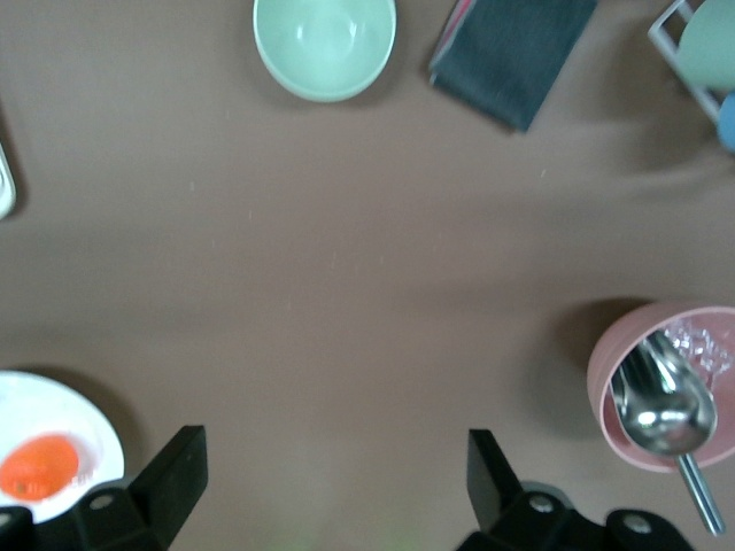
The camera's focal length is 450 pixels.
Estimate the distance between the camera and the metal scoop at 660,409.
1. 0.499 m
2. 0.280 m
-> 1. 0.499 m
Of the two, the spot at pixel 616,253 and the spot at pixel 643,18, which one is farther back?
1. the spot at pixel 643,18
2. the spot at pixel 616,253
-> 2. the spot at pixel 616,253
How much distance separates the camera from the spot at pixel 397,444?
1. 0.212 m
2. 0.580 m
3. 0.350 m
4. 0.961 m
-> 2. 0.580 m
